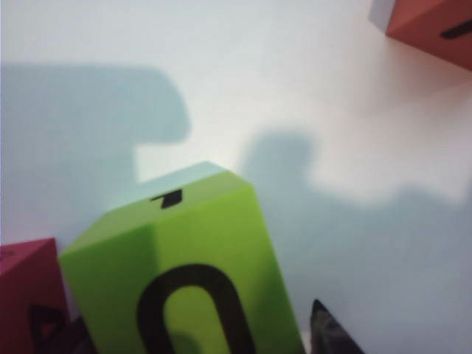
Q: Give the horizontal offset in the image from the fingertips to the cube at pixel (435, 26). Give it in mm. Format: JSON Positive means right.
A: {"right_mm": 79}
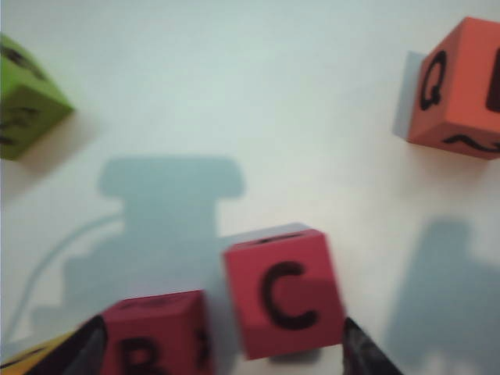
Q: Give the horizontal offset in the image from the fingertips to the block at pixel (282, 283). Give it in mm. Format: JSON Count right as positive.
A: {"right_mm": 21}
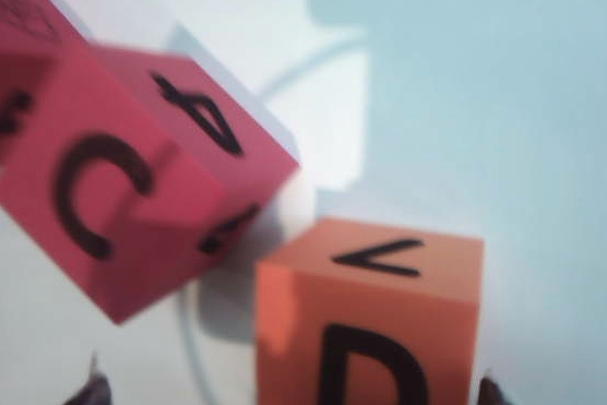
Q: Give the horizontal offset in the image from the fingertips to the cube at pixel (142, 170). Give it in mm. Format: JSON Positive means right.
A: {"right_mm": -38}
